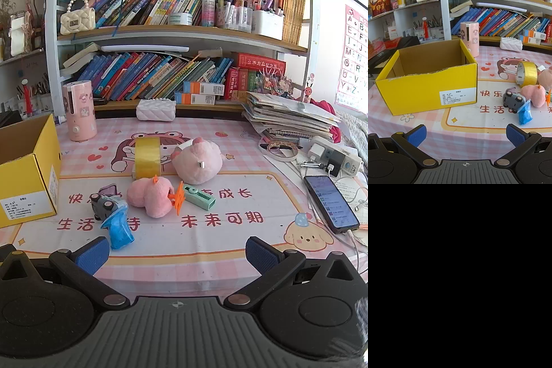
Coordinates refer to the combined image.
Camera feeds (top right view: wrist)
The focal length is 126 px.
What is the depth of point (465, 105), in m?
0.334
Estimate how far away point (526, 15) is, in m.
0.627
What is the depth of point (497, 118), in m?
0.295
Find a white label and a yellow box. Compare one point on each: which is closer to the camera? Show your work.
White label: pixel (458, 95), depth ≈ 30.8 cm
Yellow box: pixel (426, 89), depth ≈ 27.5 cm
Compare the depths: 27.5 < 30.8
Answer: yellow box
